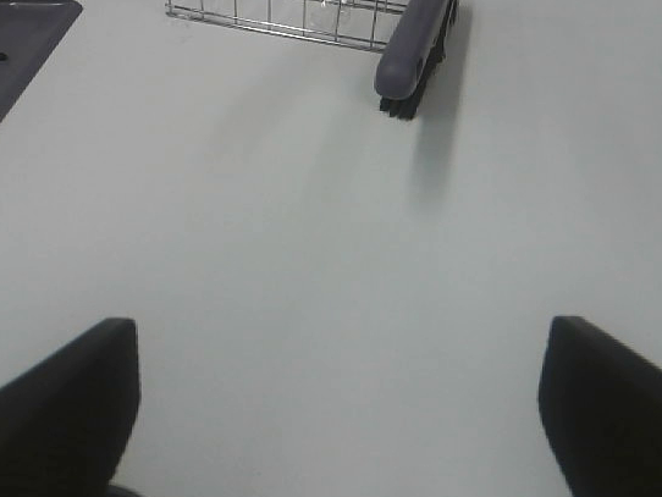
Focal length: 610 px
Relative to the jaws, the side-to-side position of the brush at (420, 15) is 7.1 cm to the right.
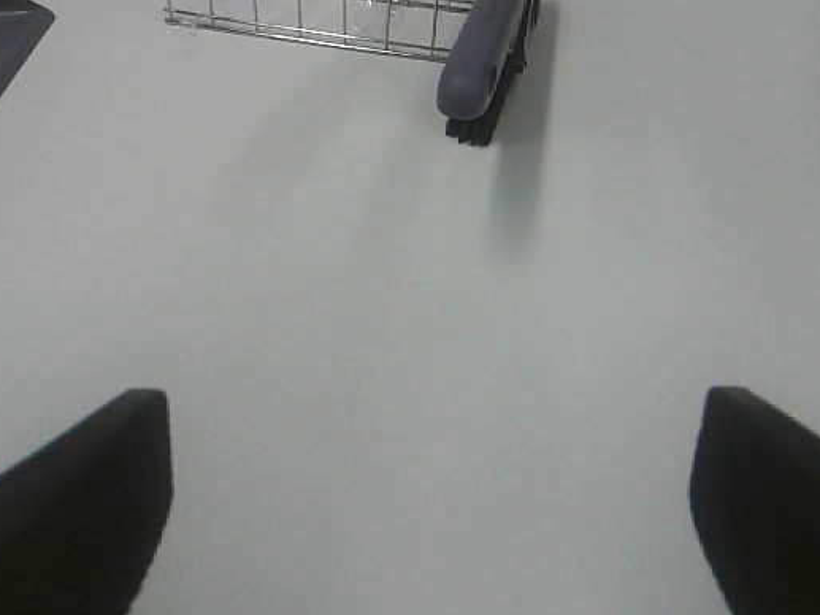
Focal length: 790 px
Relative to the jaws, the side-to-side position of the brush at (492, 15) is 4.5 cm to the right.
